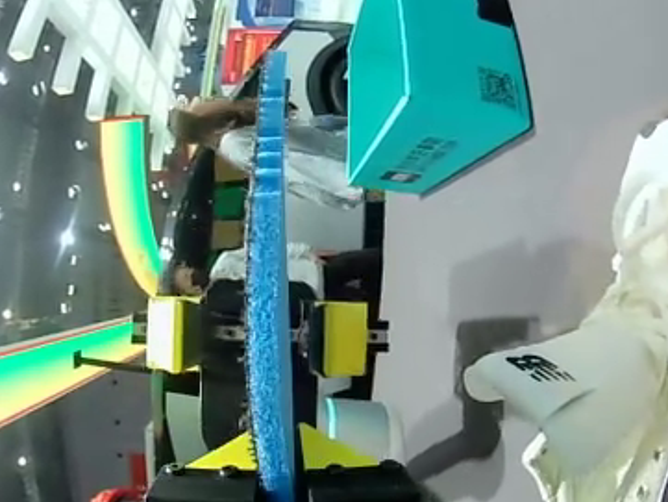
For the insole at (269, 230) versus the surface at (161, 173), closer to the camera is the insole at (269, 230).
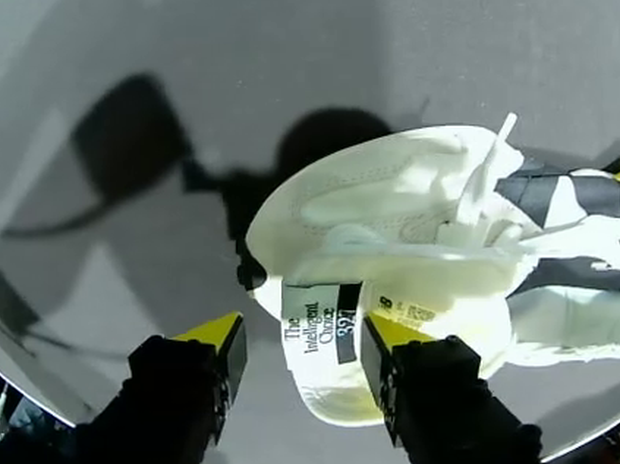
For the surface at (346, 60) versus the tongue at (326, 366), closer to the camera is the tongue at (326, 366).
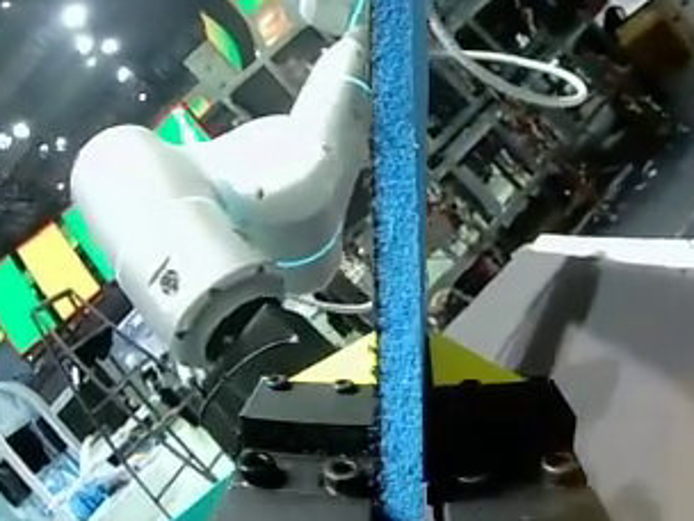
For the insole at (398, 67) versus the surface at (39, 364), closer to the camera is the insole at (398, 67).
